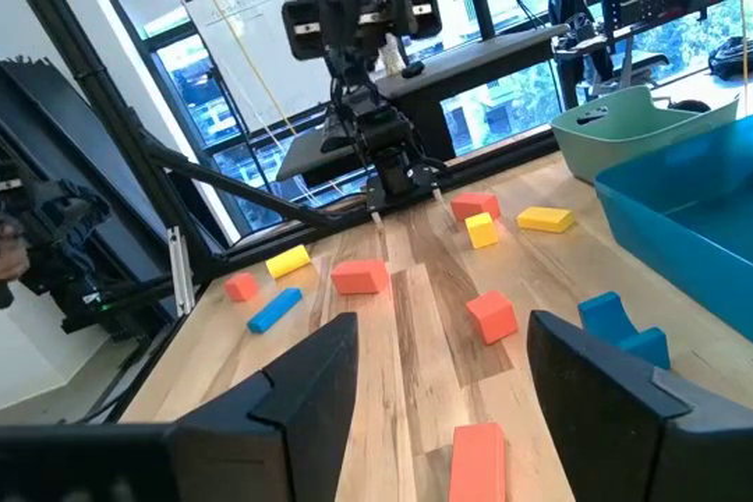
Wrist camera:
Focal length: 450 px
How far to the side of the end effector does the arched blue block at pixel column 625, row 331 lie?
A: 6 inches left
B: 6 inches right
Answer:
B
Can you see if the red block at pixel column 492, row 314 is left of the fingertips?
A: No
B: Yes
Answer:
A
How far away does the arched blue block at pixel column 625, row 331 sit from the point where this was shot?
A: 13 inches
B: 26 inches
Answer:
A
Please estimate how far the red block at pixel column 492, row 314 lies ahead of the gripper tips along its pointing axis.
A: 9 inches
B: 28 inches
C: 19 inches
D: 13 inches
Answer:
A
Need the vertical delta between the gripper's pointing axis and the arched blue block at pixel column 625, row 331 in end-effector coordinates.
A: 4 inches up
B: 4 inches down
Answer:
B
